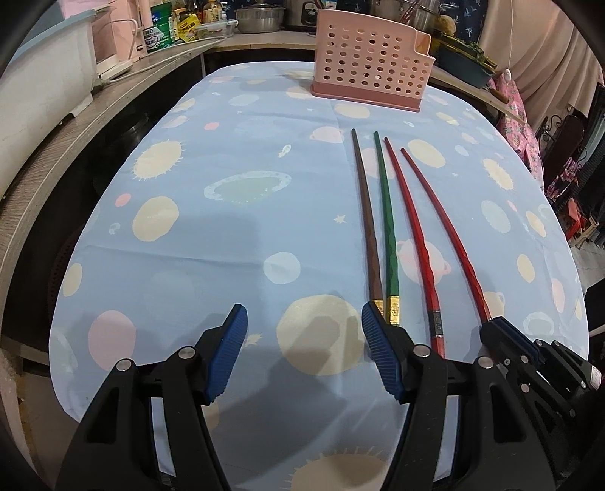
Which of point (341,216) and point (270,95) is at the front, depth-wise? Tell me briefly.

Point (341,216), it seems.

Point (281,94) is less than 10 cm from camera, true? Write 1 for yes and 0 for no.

0

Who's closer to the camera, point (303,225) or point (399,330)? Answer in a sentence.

The nearer one is point (399,330).

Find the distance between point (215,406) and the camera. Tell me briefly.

Looks like 10.4 cm.

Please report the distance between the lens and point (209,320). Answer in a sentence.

I'd say 13.2 cm.

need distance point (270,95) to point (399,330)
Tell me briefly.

~34.3 cm

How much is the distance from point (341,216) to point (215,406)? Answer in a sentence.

They're about 16.1 cm apart.

